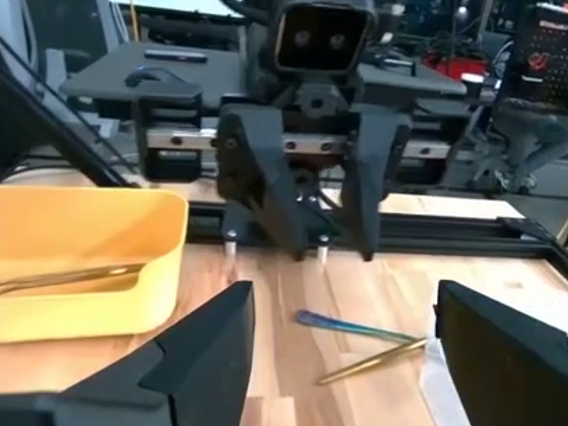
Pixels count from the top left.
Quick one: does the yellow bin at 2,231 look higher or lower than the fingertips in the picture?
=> Higher.
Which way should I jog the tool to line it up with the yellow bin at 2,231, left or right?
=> Left.
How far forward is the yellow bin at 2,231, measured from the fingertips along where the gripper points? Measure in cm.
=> 28.9 cm.
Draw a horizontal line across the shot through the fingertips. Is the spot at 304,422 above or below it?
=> Below.
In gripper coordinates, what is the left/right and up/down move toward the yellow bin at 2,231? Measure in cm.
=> 29.7 cm left and 10.1 cm down.
